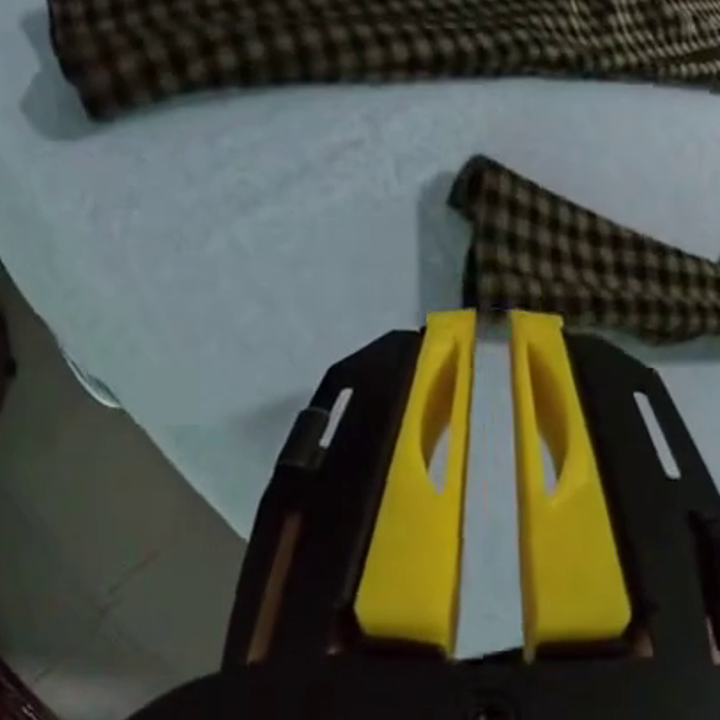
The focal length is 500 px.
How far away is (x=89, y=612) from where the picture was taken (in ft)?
3.091

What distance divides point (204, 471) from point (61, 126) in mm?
190

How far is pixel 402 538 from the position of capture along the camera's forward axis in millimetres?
74

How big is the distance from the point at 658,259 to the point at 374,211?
0.182 meters

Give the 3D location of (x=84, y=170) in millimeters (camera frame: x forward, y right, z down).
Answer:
(228, -144, -90)

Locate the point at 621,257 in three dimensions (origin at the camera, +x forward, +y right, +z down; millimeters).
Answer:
(269, 157, -62)

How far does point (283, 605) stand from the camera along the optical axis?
0.069 m

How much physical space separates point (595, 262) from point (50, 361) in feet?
3.628

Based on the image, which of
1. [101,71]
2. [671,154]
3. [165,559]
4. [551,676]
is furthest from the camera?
[165,559]

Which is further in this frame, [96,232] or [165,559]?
[165,559]

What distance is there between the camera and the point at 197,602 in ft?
3.284

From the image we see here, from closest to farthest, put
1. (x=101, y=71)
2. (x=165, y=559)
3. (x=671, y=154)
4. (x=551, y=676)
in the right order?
(x=551, y=676) < (x=101, y=71) < (x=671, y=154) < (x=165, y=559)

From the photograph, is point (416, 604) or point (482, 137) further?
point (482, 137)

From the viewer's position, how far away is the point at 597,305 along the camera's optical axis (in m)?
0.263

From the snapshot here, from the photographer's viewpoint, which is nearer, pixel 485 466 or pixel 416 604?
pixel 416 604

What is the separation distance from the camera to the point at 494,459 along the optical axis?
24.9 cm

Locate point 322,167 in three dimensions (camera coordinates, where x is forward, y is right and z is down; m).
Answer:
(0.252, -0.022, -0.099)

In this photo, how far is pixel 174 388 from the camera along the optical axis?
228mm

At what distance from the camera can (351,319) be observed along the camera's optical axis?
245 mm

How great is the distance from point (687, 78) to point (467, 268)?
0.290 meters

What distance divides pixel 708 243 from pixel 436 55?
0.802 feet

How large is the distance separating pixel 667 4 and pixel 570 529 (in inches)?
19.33

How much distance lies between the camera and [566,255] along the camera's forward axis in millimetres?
263
